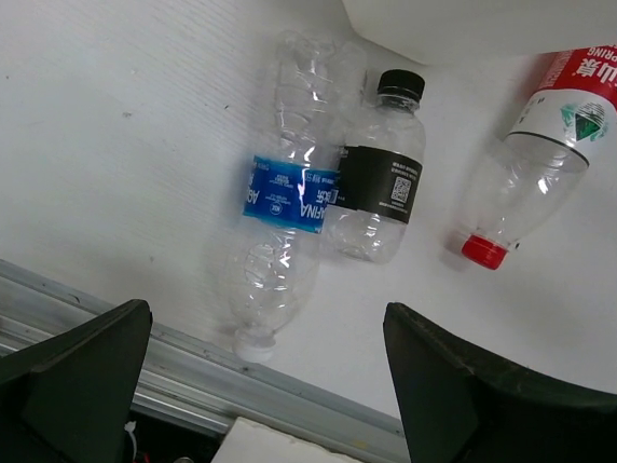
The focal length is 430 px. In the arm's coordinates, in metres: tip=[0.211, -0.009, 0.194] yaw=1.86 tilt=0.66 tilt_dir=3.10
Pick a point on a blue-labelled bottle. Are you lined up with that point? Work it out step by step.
Blue-labelled bottle: at (288, 194)
Going straight down, the gripper lands at: (214, 223)
Gap right in the image ≈ 0.042 m
Gap up in the image ≈ 0.027 m
Image right, in the arm's axes = (cos(yaw), sin(yaw)) = (cos(1.86), sin(1.86)) = (-0.285, 0.958)
Image up, in the arm's axes = (-sin(yaw), cos(yaw)) = (-0.958, -0.285)
Move = gap right * image right + gap up * image up = 0.042 * (-0.285, 0.958) + 0.027 * (-0.958, -0.285) = (-0.038, 0.033) m
New position = tip + move = (0.211, -0.009) + (-0.038, 0.033) = (0.173, 0.024) m
Length of the move = sqrt((-0.038)^2 + 0.033^2) = 0.050 m
Lined up (within 0.02 m)? 0.050 >= 0.02, so no
